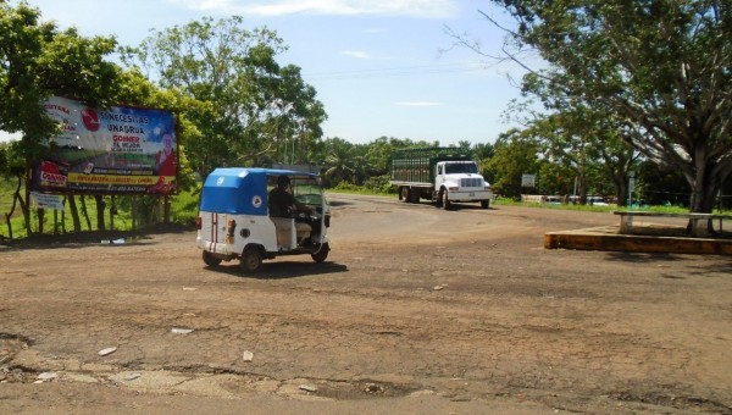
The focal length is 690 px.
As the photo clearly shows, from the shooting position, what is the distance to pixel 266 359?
6.66 m

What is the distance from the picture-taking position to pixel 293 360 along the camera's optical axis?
21.8 ft

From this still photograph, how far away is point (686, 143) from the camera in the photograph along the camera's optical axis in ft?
57.1

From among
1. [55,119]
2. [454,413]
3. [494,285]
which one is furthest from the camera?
[55,119]

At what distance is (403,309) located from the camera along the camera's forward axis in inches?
349

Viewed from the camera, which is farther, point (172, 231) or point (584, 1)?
point (172, 231)

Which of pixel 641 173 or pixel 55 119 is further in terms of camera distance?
pixel 641 173

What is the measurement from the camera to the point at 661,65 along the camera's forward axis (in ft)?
48.7

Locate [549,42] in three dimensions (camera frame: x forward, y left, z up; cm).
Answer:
(1712, -458, 412)

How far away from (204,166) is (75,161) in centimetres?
1695

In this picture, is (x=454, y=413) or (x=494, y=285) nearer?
(x=454, y=413)

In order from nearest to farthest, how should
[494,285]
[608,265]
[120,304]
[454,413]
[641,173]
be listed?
[454,413] → [120,304] → [494,285] → [608,265] → [641,173]

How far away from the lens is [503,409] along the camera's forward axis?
5426 millimetres

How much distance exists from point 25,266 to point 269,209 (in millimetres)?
4726

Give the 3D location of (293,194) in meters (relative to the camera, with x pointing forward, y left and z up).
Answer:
(12.64, 1.34, 0.24)

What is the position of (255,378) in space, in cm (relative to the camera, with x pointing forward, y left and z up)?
(613, 99, -153)

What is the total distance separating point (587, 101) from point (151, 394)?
49.2 ft

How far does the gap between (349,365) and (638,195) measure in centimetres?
4793

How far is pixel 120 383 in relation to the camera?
596 cm

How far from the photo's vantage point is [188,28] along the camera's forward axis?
3997 cm

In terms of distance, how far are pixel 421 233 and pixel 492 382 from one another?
1416 cm

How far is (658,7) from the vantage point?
563 inches

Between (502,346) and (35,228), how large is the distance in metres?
20.1
